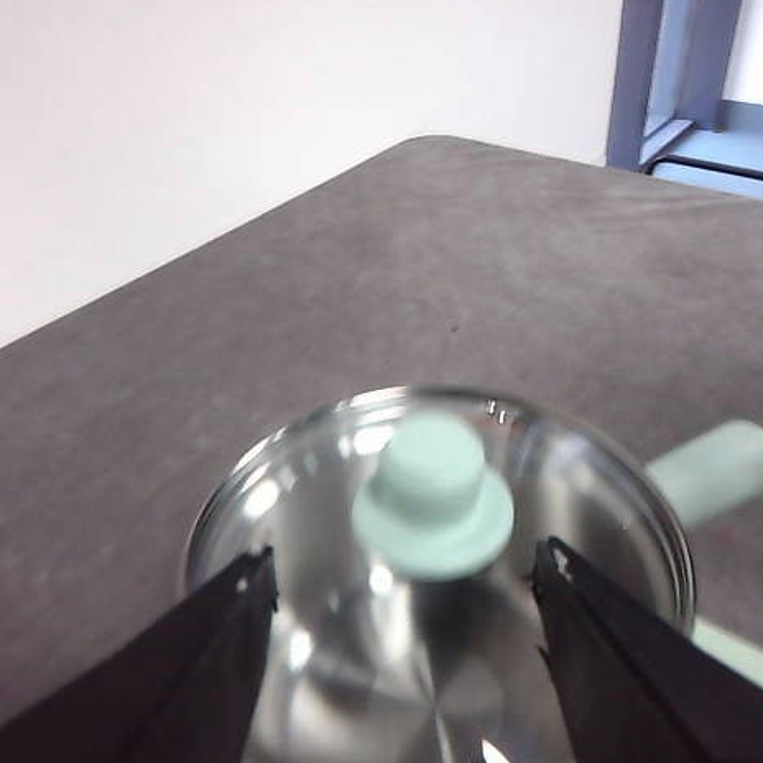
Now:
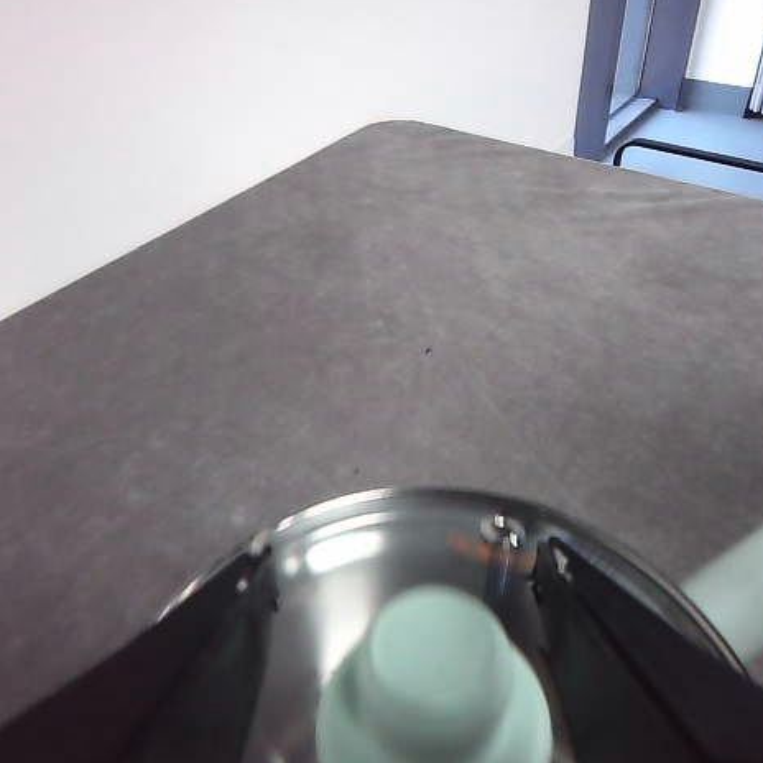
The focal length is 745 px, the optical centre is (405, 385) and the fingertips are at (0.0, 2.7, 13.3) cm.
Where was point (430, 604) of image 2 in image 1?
[432, 422]
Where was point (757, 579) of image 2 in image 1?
[701, 465]
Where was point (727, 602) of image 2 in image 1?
[676, 480]
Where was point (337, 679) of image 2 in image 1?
[367, 483]
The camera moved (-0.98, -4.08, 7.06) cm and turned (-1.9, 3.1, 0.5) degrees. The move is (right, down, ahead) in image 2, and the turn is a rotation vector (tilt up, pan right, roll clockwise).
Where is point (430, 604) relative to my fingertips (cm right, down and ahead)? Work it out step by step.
In image 1: (432, 422)
Lens distortion: small
Without the rotation = (432, 422) rotated by (1.9, -3.1, -0.5) degrees = (392, 397)
Disparity in y = 397 - 604 = -207 px
Pixels from centre = 397 - 385 = 12 px
Depth = (focal length * move down - pixels from centre * move ahead) / disparity = (745 * (-4.08) - 12 * 7.06) / (-207) = (-3039.6 - 84.72) / (-207) = -3124.32 / (-207) = 15.1 cm
Right of the camera = (x - centre x) * depth / focal length = (430 - 405) * 15.1 / 745 = 0.5 cm
Down from the camera = (y - centre y) * depth / focal length = (604 - 385) * 15.1 / 745 = 4.4 cm
Offset = (right, down, depth) - fingertips = (0.5, 4.4, 15.1) - (0.0, 2.7, 13.3) = (0.5, 1.7, 1.8) cm
If I closed now, would that point be between the fingertips? no
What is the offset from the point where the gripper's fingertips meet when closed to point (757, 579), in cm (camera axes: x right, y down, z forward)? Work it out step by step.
In image 1: (701, 465)
Lens distortion: small
Without the rotation = (701, 465) rotated by (1.9, -3.1, -0.5) degrees = (655, 436)
Disparity in y = 436 - 579 = -143 px
Pixels from centre = 436 - 385 = 51 px
Depth = (focal length * move down - pixels from centre * move ahead) / disparity = (745 * (-4.08) - 51 * 7.06) / (-143) = (-3039.6 - 360.06) / (-143) = -3399.66 / (-143) = 23.8 cm
Right of the camera = (x - centre x) * depth / focal length = (757 - 405) * 23.8 / 745 = 11.2 cm
Down from the camera = (y - centre y) * depth / focal length = (579 - 385) * 23.8 / 745 = 6.2 cm
Offset = (right, down, depth) - fingertips = (11.2, 6.2, 23.8) - (0.0, 2.7, 13.3) = (11.2, 3.5, 10.5) cm
If I closed now, would that point be between the fingertips? no
